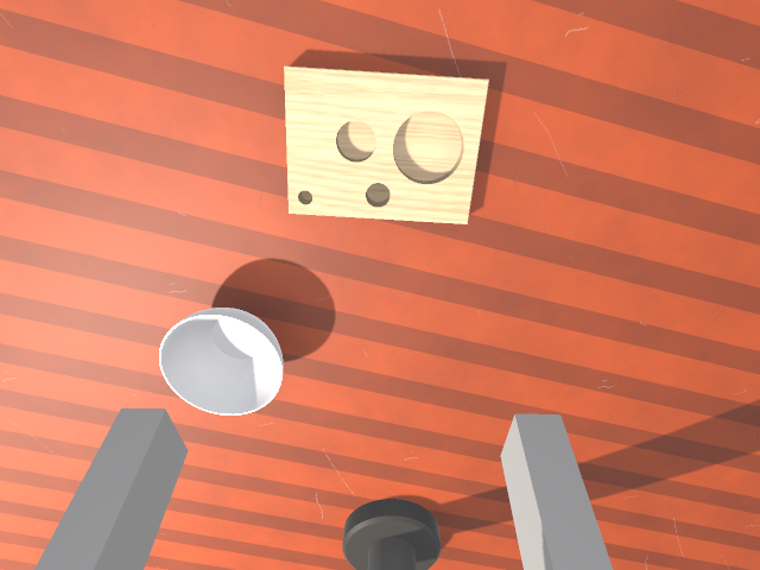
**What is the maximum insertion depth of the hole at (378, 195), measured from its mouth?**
1.3 cm

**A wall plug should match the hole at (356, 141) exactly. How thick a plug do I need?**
2.3 cm

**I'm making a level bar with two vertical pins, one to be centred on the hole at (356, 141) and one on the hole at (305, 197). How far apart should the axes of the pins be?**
4.5 cm

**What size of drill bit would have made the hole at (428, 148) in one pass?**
4.1 cm

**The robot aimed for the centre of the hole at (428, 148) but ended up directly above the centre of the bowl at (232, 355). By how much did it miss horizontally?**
18.8 cm

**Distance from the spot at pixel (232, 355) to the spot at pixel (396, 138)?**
19.7 cm

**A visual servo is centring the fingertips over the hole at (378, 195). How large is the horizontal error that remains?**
1.2 cm

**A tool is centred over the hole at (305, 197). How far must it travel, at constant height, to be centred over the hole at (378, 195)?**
4.4 cm

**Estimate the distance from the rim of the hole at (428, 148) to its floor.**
0.9 cm

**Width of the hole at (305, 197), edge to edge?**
0.9 cm

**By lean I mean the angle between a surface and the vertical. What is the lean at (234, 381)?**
33°

